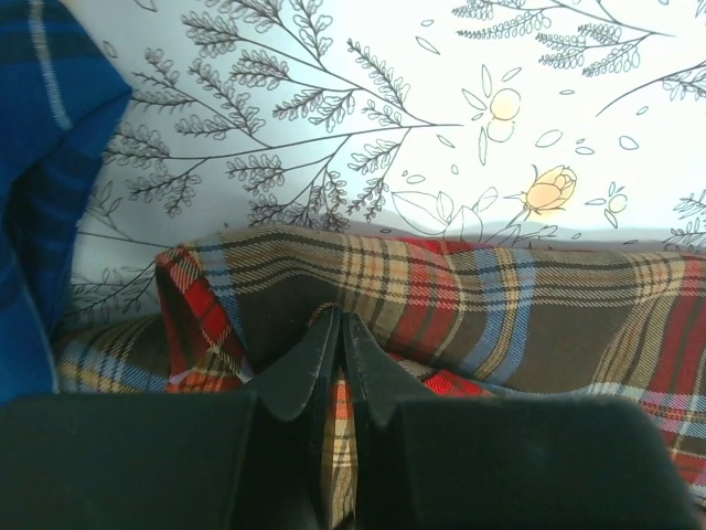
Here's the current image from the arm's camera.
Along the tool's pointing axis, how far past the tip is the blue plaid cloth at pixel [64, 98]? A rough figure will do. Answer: 1 in in the pointing direction.
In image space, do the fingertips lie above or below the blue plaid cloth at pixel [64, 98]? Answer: In the image, the fingertips are below the blue plaid cloth at pixel [64, 98].
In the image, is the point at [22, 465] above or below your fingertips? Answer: In the image, the point at [22, 465] is below the fingertips.
